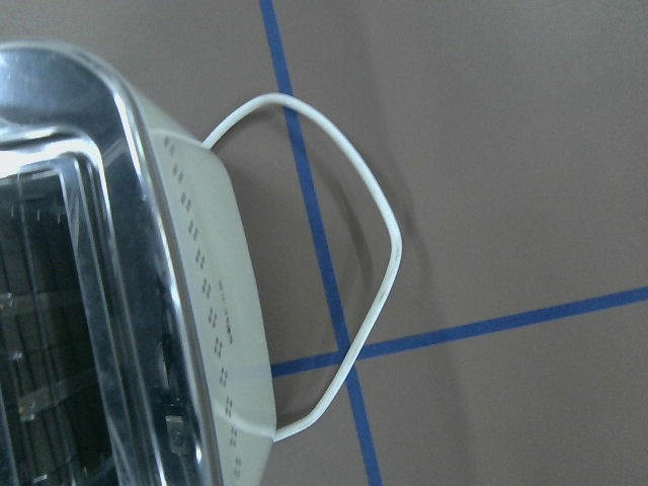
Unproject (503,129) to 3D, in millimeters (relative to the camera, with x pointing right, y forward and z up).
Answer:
(127, 331, 82)

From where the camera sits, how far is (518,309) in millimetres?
331

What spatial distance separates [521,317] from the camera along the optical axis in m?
0.331

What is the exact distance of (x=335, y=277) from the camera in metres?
0.334

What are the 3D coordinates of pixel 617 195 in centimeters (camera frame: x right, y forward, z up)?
(20.6, 33.0, 3.5)

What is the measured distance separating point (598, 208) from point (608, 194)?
0.037ft

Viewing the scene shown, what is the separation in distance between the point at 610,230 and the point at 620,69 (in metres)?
0.114

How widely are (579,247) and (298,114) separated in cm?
21.9

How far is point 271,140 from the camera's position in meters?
0.334

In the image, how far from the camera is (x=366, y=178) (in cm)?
33.3

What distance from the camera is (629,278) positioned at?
329 millimetres

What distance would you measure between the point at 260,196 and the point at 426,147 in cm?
12.3

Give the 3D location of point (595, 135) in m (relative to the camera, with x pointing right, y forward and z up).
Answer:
(0.191, 0.330, 0.077)

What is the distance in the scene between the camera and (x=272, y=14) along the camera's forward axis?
334 millimetres

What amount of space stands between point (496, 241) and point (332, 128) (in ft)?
0.462

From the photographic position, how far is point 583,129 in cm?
33.0

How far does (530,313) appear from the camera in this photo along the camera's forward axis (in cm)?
33.1

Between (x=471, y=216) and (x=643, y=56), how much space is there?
0.166 meters
